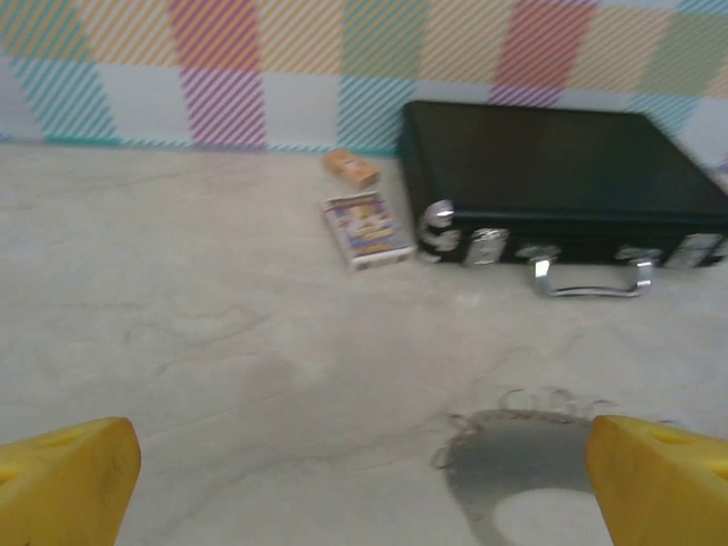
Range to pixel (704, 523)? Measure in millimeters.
Pixel (704, 523) sits about 64 mm away.
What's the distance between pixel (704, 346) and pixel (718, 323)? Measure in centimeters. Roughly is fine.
It's about 4 cm.
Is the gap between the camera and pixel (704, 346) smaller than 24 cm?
no
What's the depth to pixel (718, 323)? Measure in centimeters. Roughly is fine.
Approximately 39 cm.
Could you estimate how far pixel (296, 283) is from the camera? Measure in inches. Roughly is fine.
Roughly 15 in from the viewpoint.
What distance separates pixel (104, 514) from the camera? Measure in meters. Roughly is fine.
About 0.08 m from the camera.
